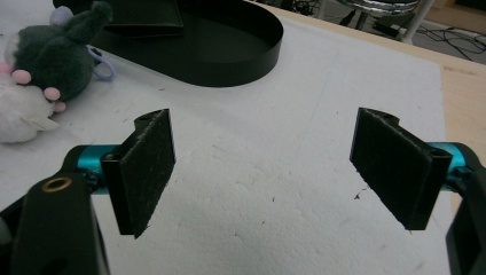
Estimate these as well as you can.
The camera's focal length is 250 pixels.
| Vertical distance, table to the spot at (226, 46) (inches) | 0 |
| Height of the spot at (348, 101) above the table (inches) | 0 |
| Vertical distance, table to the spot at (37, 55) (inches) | 2 |
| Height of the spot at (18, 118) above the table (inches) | 1 |
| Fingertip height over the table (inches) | 3 |
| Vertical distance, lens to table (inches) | 6 |
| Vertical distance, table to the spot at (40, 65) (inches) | 2 |
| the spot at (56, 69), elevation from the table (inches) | 2 |
